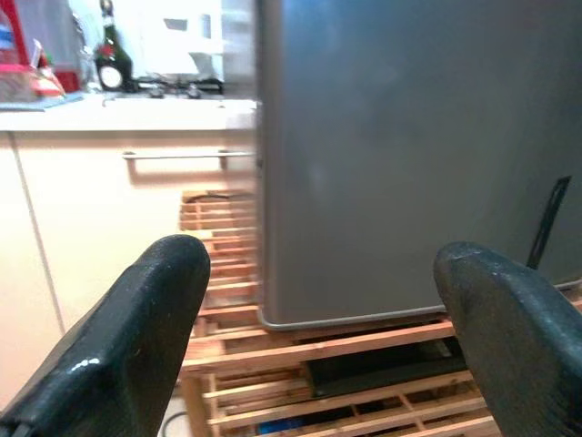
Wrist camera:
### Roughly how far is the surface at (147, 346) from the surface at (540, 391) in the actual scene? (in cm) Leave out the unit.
6.9

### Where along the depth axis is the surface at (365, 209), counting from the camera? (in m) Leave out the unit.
0.317

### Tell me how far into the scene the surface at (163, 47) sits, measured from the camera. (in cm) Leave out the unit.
117.1

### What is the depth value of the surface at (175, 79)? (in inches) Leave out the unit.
47.7

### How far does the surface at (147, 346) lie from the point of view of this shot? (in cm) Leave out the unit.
6.6

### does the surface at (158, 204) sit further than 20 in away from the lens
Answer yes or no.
yes

